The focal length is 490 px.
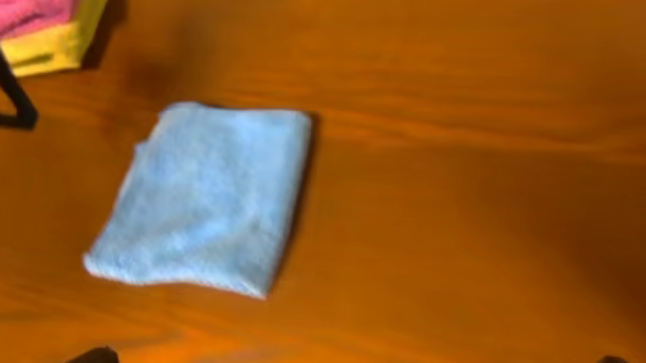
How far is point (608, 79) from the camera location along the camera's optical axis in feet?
1.336

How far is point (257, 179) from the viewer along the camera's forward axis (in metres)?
0.406

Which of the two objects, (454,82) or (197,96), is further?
(197,96)

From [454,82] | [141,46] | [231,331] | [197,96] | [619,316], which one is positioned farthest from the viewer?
[141,46]

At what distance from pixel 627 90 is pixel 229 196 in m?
0.341

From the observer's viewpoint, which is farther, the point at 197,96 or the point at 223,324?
the point at 197,96

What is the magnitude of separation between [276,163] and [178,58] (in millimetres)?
184

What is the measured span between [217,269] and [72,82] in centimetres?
28.5

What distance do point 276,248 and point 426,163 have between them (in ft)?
0.461

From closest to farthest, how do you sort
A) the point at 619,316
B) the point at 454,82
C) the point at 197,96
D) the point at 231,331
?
the point at 619,316 → the point at 231,331 → the point at 454,82 → the point at 197,96

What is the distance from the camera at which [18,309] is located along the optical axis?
419mm

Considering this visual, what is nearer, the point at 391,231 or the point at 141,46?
the point at 391,231

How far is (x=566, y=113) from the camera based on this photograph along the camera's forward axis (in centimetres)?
40.1

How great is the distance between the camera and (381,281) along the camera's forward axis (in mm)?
369

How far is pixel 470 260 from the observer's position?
0.363 metres

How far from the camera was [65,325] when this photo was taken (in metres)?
0.404

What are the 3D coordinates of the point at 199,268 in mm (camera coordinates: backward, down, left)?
(-376, 66, 93)

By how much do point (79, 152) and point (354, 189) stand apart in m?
0.268

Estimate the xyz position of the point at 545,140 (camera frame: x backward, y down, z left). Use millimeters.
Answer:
(-394, -33, -182)

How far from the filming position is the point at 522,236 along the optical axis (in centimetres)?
36.3

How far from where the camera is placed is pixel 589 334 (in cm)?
32.3

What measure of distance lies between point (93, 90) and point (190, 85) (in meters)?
0.105

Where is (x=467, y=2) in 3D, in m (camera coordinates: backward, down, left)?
(-0.472, -0.170, -0.139)
